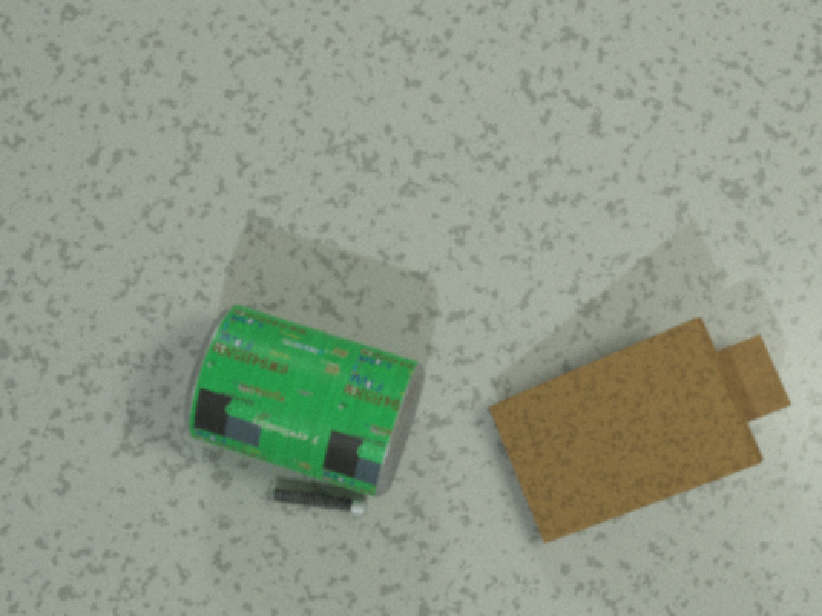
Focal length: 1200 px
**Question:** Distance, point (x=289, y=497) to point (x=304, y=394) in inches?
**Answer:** 3

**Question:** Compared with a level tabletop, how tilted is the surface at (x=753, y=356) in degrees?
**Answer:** 0

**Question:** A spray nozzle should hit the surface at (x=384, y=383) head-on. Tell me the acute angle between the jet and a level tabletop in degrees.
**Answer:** 58

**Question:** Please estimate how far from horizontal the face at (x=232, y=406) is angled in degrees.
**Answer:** 24

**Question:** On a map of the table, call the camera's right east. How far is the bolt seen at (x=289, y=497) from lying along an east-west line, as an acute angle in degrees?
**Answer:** 8

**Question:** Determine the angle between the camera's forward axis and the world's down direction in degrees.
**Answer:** 8

